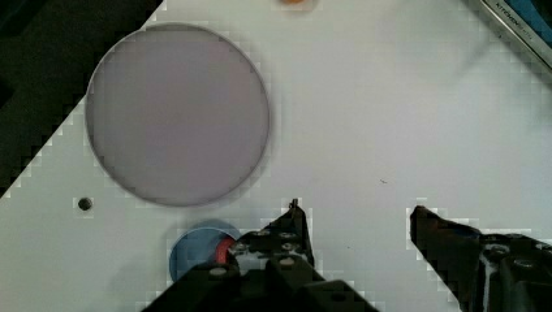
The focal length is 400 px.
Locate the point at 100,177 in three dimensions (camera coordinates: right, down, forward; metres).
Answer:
(-0.220, 0.031, 0.490)

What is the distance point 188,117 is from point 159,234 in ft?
0.482

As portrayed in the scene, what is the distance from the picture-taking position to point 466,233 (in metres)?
0.136

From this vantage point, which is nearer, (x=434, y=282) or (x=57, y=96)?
(x=434, y=282)

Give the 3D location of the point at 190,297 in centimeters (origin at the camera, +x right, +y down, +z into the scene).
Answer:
(-2.1, 3.4, 9.3)

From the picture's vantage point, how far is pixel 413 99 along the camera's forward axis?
1.636 ft

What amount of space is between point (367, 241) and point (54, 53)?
1154mm

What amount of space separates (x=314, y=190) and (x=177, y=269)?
0.619 ft

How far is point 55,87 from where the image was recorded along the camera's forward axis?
48.38 inches

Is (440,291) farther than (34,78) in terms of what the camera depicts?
No

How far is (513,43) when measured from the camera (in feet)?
1.659

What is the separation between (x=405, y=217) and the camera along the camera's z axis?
19.59 inches

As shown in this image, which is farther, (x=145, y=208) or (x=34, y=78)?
(x=34, y=78)

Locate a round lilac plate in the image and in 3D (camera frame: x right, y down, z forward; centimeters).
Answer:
(177, 115), at (-12.3, -4.3, 47.3)

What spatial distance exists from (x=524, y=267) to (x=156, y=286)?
45.4cm

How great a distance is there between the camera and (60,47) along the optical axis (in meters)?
1.223

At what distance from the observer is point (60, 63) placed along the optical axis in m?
1.226

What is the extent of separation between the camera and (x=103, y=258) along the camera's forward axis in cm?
48.7
